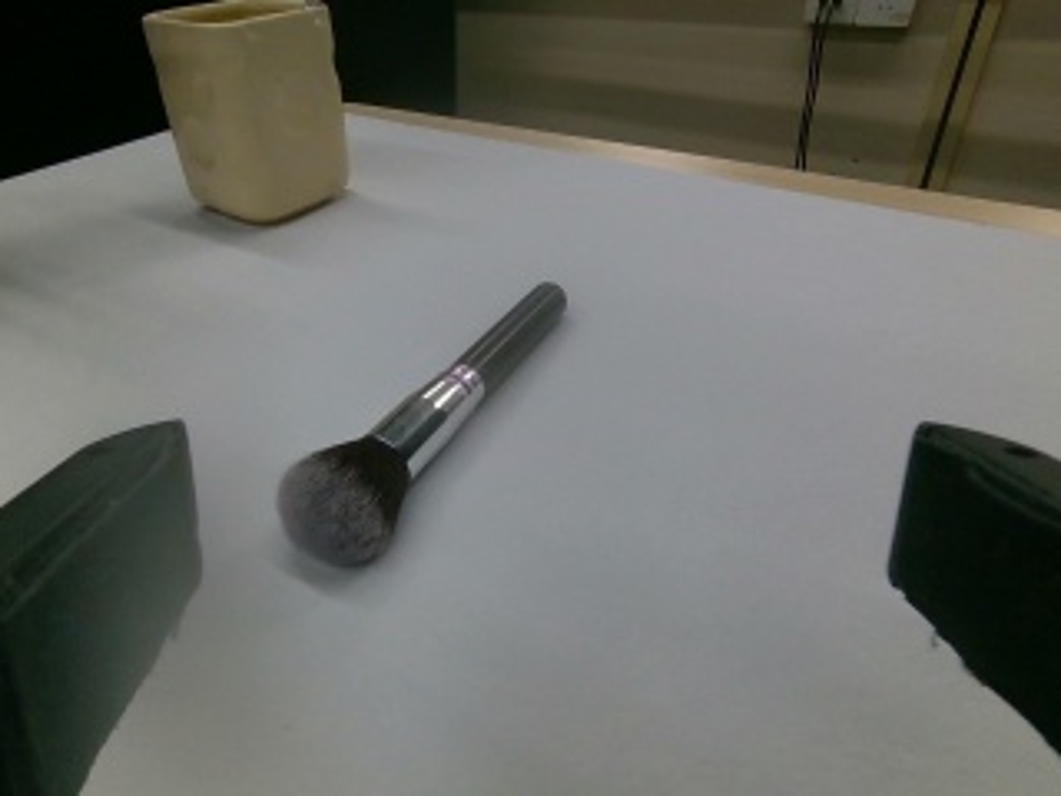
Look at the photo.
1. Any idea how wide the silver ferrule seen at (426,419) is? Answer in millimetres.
About 18mm
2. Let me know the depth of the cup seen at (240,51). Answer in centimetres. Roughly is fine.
About 37cm
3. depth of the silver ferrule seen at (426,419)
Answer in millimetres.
About 236mm
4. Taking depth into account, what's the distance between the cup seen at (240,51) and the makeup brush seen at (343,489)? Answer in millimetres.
About 274mm
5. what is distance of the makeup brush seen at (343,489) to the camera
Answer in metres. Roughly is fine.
About 0.20m
